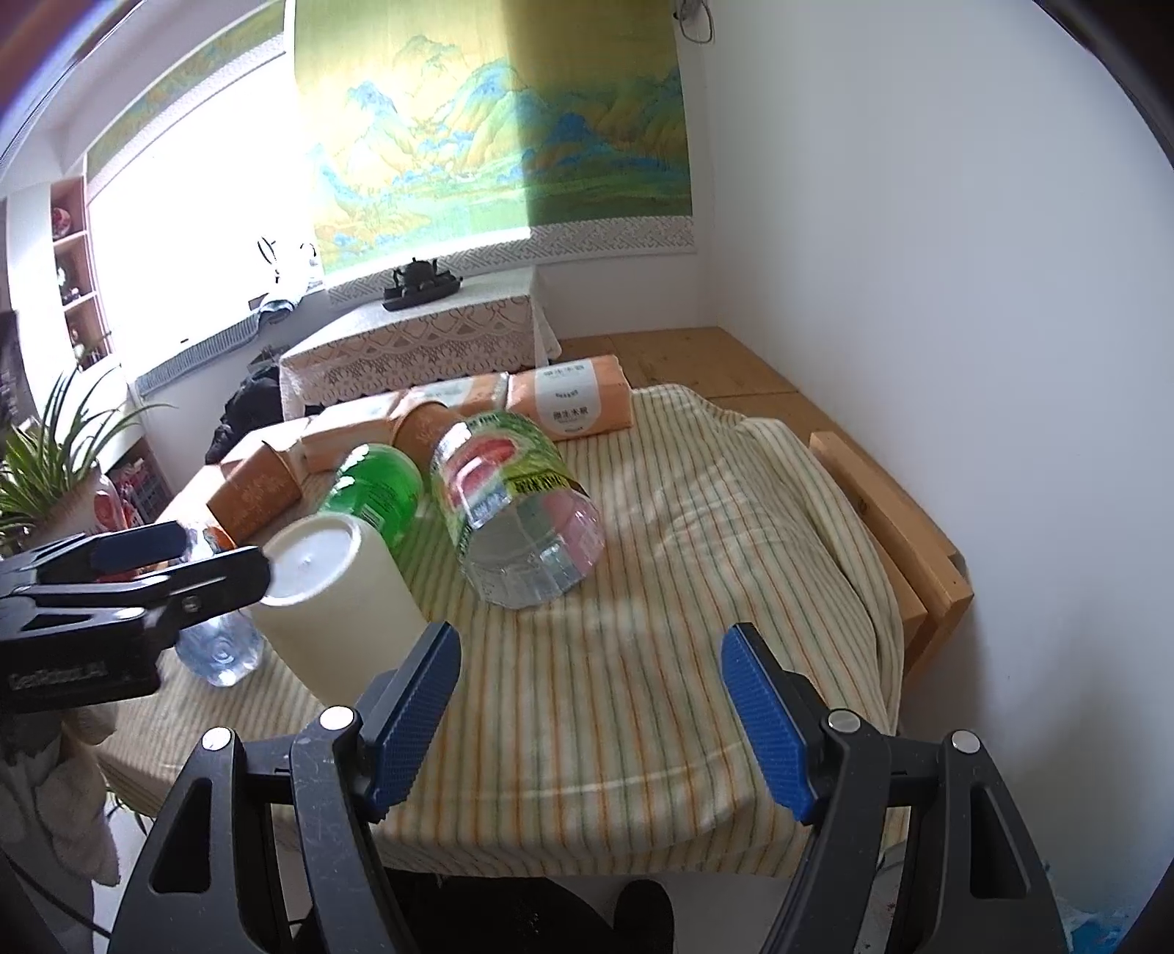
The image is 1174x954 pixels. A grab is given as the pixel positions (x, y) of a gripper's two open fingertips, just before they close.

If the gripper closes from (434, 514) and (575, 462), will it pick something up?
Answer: Yes

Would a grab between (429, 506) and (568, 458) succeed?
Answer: Yes

